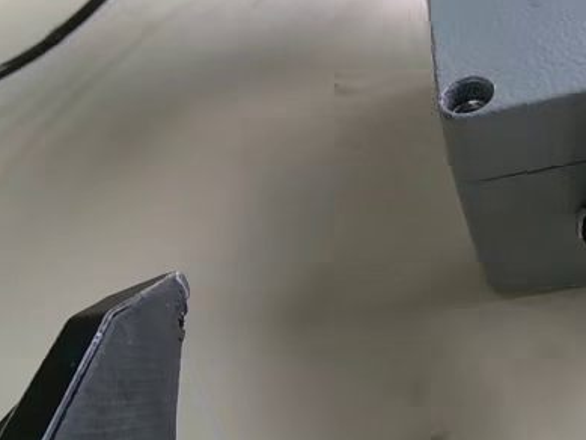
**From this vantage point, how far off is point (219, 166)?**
Estimated at 0.194 m.

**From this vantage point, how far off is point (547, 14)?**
Estimated at 0.090 m.

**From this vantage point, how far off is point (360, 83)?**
Estimated at 0.191 m.

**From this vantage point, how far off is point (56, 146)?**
Estimated at 0.239 m.

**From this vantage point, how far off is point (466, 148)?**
Estimated at 0.092 m.

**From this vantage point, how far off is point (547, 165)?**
Estimated at 0.092 m.

